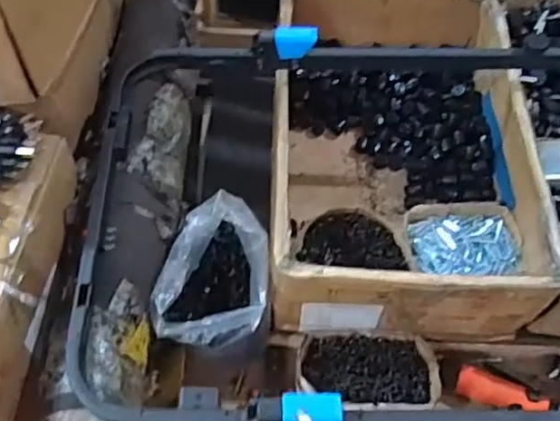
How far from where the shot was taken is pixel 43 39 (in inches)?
27.50

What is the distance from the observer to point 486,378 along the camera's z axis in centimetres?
83.1

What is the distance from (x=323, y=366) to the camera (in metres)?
0.818

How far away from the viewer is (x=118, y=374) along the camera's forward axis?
0.657 meters

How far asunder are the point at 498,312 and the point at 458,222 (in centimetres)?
15.5

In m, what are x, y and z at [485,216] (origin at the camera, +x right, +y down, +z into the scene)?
(0.292, 0.008, 0.893)

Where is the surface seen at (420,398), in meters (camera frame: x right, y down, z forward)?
(0.176, 0.235, 0.795)

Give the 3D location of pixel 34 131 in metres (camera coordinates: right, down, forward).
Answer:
(-0.277, -0.090, 0.688)

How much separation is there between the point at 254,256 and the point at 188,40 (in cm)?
35.9

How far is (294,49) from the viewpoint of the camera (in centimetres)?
81.4

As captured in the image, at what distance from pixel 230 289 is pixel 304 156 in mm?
297

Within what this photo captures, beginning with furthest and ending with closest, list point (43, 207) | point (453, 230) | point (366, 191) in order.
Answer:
point (366, 191), point (453, 230), point (43, 207)

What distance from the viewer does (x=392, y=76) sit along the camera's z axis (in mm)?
1045

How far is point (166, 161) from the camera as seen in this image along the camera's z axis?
80.6 centimetres

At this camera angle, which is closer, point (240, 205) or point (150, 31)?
point (240, 205)

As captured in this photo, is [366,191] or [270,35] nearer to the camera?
[270,35]

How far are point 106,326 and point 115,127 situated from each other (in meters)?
0.250

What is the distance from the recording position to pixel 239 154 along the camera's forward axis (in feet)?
3.488

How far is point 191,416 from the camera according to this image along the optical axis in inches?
23.61

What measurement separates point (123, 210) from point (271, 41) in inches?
11.72

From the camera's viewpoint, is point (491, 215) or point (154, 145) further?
point (491, 215)

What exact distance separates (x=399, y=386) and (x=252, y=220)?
280 mm

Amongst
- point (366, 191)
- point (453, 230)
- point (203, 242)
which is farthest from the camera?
point (366, 191)
